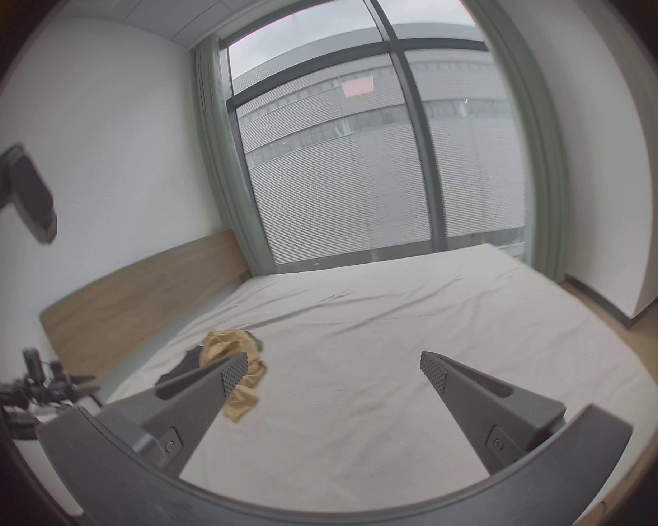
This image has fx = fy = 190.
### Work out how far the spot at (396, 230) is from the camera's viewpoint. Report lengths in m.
Close to 1.394 meters.

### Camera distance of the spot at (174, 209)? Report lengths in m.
1.068 meters or so.

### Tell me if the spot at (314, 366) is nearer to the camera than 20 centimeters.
No

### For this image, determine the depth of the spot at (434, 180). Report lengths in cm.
107.7 centimeters or so.

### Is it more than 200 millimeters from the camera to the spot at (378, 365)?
Yes

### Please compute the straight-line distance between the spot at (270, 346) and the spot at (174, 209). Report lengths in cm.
About 118.2 centimeters.

